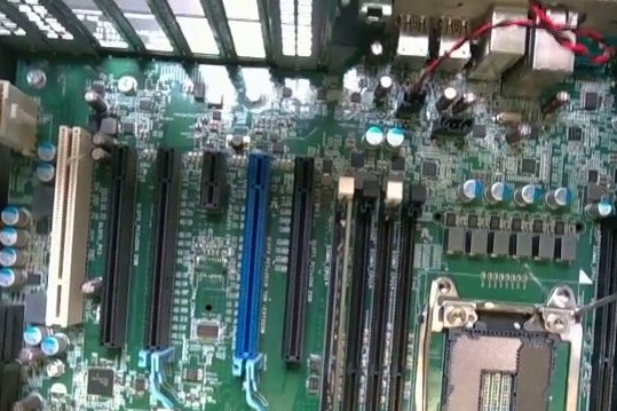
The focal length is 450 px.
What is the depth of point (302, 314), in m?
0.204
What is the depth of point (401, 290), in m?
0.208
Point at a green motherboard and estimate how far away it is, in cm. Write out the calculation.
Pixel: (501, 255)
Opposite edges: (85, 300), (594, 287)
Size in the image = sqrt((594 - 85)^2 + (300 - 287)^2) = 509 px
Actual size ≈ 23.8 cm
Distance from the camera = focal length * actual size / size in the image = 450 * 23.8 / 509 = 21.0 cm
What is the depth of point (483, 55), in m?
0.188
